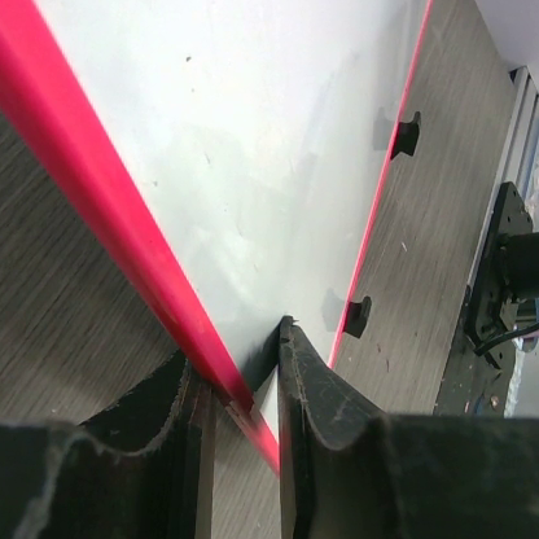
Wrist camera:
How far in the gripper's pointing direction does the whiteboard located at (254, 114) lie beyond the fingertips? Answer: 1.9 centimeters more.
